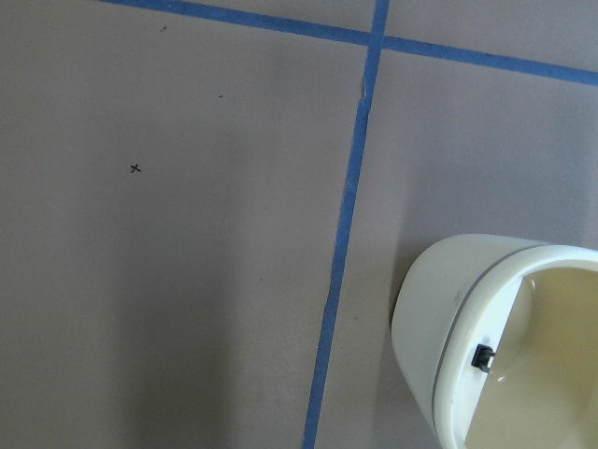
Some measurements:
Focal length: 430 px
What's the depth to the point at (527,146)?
Approximately 33.8 centimetres
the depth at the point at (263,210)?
Approximately 33.4 centimetres
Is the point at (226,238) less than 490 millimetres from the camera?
Yes
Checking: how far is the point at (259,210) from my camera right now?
Approximately 33.4 centimetres
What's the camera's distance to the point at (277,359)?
Approximately 34.3 centimetres
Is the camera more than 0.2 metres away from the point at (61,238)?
Yes
